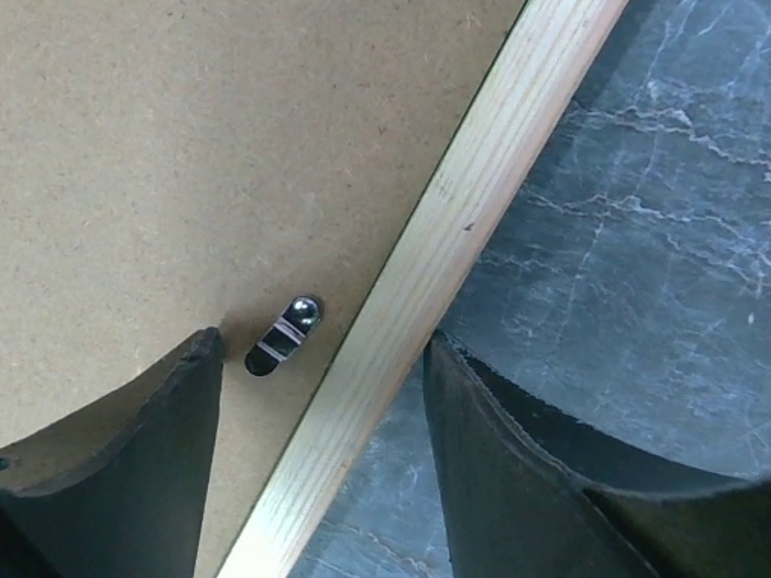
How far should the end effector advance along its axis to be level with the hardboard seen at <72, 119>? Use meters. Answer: 0.039 m.
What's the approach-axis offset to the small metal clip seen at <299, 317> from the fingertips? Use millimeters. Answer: 6 mm.
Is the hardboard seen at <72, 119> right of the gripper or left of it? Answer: Left.
